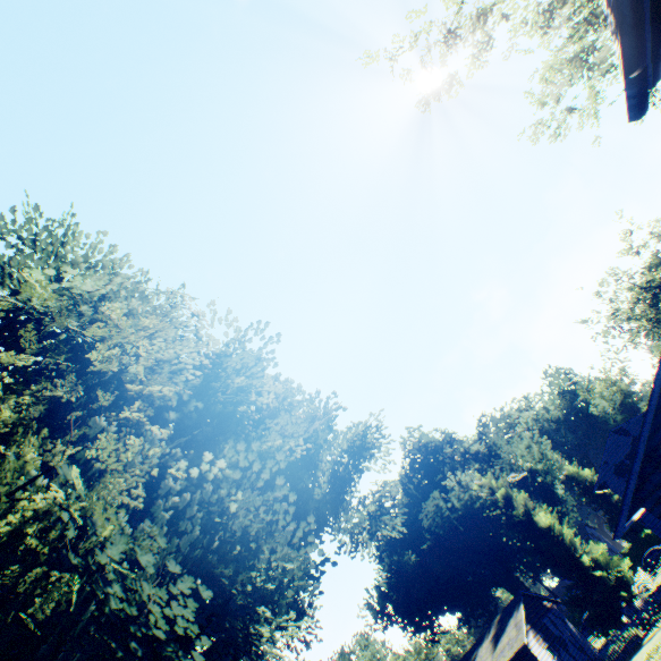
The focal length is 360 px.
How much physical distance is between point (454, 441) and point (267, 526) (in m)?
41.3

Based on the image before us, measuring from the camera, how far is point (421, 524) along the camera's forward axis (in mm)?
44758

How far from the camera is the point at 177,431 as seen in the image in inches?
829

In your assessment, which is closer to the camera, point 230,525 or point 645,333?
point 230,525

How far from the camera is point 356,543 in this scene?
32618 mm

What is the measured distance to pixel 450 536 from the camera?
41.0m

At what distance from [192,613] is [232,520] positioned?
5197mm

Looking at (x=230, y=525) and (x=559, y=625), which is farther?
(x=559, y=625)

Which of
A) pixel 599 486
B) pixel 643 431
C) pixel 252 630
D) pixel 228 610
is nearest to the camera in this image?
pixel 643 431

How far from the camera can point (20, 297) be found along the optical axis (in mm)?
16030

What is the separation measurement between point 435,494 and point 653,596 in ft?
67.1

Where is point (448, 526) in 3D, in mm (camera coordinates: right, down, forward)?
(13696, 22835, 42327)

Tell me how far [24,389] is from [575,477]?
263ft

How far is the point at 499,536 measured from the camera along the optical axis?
4136cm

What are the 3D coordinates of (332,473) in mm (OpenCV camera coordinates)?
(172, 13650, 34662)

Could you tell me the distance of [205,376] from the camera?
979 inches

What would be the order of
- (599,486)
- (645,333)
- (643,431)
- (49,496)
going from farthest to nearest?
(645,333)
(599,486)
(643,431)
(49,496)

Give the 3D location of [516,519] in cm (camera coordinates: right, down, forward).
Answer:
(1743, 1776, 3419)

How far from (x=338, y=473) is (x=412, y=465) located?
20947 millimetres

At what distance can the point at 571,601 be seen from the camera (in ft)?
100

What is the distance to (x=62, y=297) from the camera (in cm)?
1649

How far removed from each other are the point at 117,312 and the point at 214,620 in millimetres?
14145
